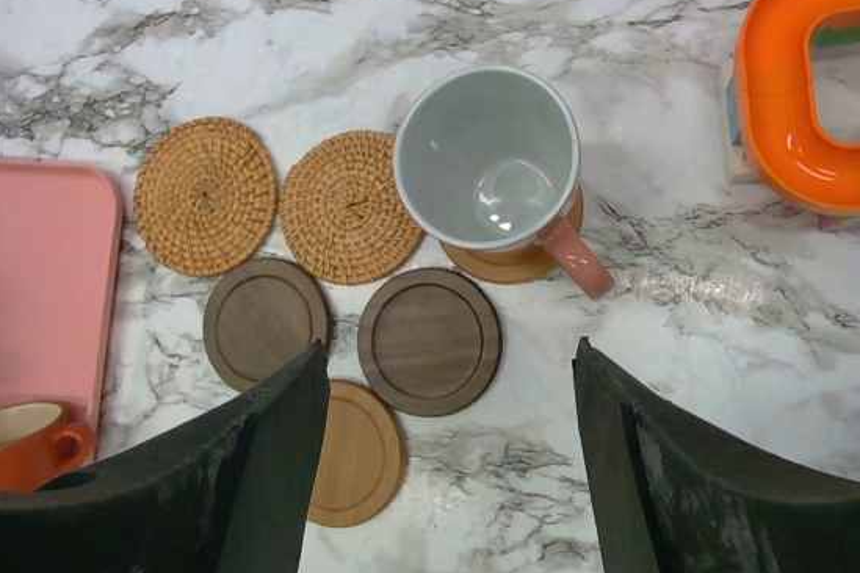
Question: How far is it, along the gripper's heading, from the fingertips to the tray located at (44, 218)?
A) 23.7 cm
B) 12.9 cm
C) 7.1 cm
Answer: A

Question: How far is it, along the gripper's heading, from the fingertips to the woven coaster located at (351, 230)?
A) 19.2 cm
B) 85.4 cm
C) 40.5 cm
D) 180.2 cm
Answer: A

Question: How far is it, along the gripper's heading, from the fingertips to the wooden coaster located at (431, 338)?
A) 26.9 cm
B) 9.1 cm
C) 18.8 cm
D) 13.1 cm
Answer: D

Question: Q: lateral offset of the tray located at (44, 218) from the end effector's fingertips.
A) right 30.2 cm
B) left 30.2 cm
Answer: B

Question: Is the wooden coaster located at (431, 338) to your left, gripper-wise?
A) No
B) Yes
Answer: B

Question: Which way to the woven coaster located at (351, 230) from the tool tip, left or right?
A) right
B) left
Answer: B

